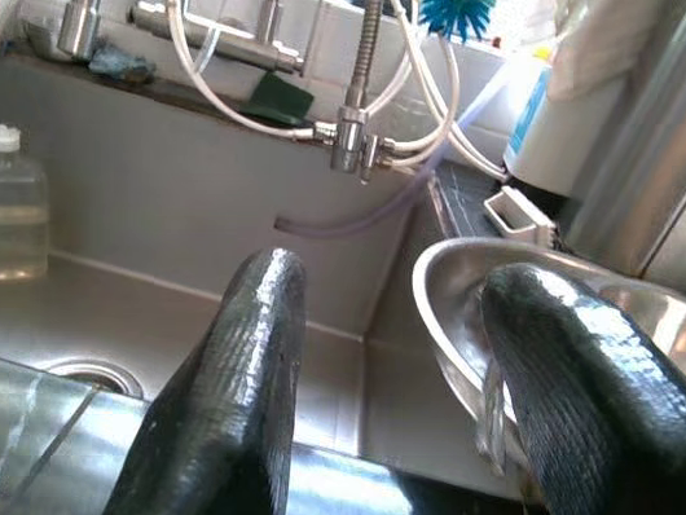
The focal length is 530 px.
The distance from the camera to the point at (430,177) is 52.5 centimetres.
Measured in 3D, the distance from the point at (510,347) to the point at (430,177) is 45.2 centimetres.
The point at (105,360) and the point at (510,347) differ in depth, and the closer of them is the point at (510,347).
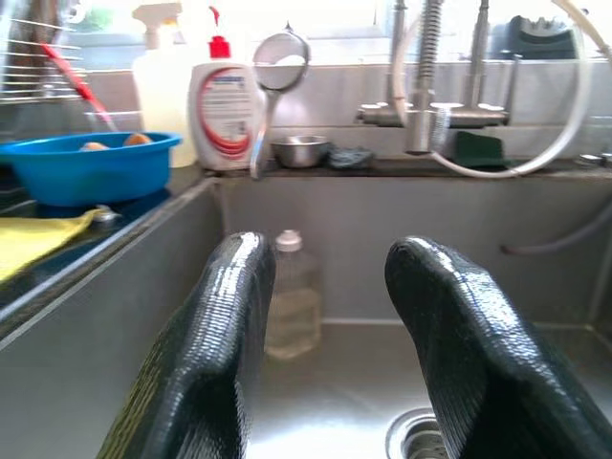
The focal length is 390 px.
The distance from the camera to the point at (205,343) is 5.8 centimetres.
Measured in 3D, the distance from the point at (380,171) to the point at (55,74) is 40.9 centimetres.
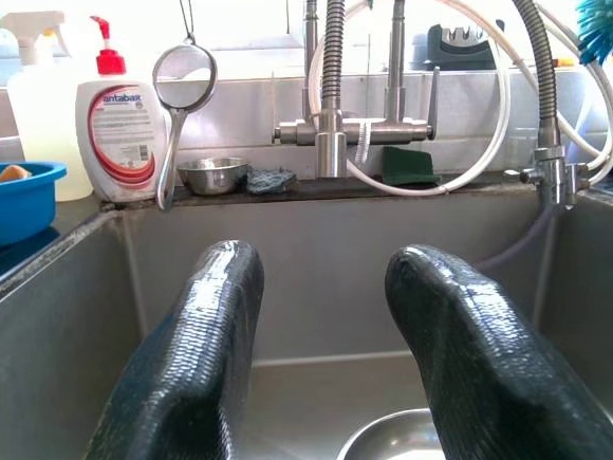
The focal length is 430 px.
The distance from the camera to the point at (125,136) is 45.2 centimetres.
Measured in 3D, the distance from the point at (125,136) to the point at (304,191) is 20.4 centimetres.
